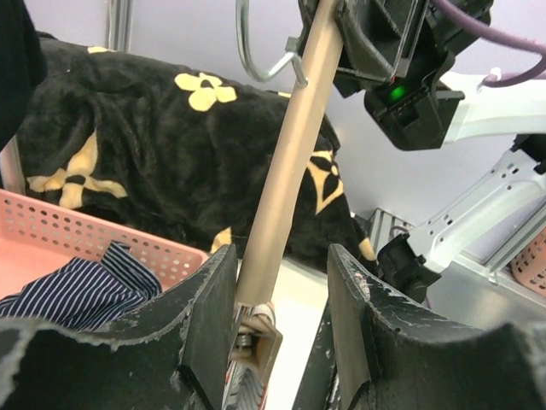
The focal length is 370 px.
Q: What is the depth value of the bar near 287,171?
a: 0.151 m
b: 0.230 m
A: a: 0.151 m
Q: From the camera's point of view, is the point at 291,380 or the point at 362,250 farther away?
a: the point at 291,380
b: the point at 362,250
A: b: the point at 362,250
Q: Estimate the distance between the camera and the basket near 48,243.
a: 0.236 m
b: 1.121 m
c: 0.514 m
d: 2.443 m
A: c: 0.514 m
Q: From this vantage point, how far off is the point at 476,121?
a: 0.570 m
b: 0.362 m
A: b: 0.362 m
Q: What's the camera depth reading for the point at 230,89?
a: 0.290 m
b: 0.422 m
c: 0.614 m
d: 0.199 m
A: c: 0.614 m
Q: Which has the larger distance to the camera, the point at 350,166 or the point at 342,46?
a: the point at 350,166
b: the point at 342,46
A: a: the point at 350,166
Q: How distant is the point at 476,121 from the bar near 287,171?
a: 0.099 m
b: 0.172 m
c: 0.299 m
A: c: 0.299 m
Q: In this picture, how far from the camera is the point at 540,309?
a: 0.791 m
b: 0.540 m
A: a: 0.791 m
